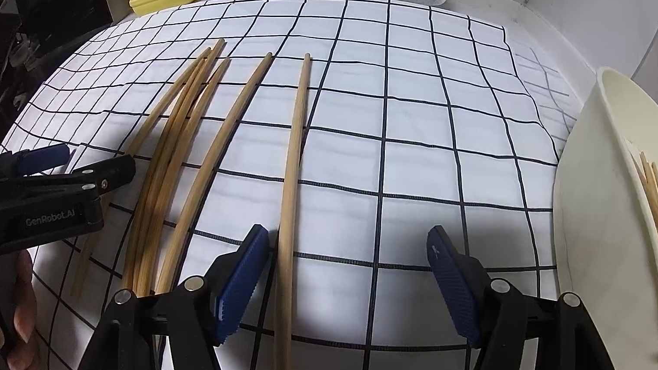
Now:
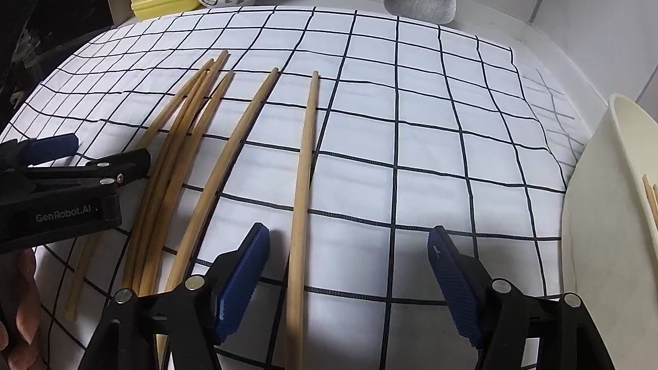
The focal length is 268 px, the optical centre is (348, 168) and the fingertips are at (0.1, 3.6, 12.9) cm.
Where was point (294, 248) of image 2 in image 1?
[284, 217]
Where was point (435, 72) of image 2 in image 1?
[426, 51]
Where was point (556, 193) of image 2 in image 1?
[547, 165]
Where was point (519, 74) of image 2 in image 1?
[512, 52]
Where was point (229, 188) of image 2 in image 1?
[225, 164]
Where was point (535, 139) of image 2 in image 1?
[527, 113]
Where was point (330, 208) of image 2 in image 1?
[320, 178]
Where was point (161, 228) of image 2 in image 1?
[162, 204]
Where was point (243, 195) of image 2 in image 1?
[238, 169]
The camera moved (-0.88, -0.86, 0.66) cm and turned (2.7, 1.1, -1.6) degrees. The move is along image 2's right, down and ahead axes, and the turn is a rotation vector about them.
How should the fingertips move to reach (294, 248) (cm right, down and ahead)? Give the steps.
In image 1: (284, 217)
Lens distortion: too large to triangulate
Estimated depth ≈ 11.8 cm
Right of the camera ≈ -2.5 cm
Down from the camera ≈ 3.7 cm
From the fingertips = (right, down, depth) - fingertips = (-2.5, 3.7, 11.8) - (0.1, 3.6, 12.9) = (-2.6, 0.1, -1.1) cm
Would closing now pinch that exact spot? maybe
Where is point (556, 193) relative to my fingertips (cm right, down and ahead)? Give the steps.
In image 1: (547, 165)
Lens distortion: too large to triangulate
Estimated depth ≈ 15.3 cm
Right of the camera ≈ 15.3 cm
Down from the camera ≈ 1.8 cm
From the fingertips = (right, down, depth) - fingertips = (15.3, 1.8, 15.3) - (0.1, 3.6, 12.9) = (15.2, -1.8, 2.4) cm
Would closing now pinch that exact spot? no
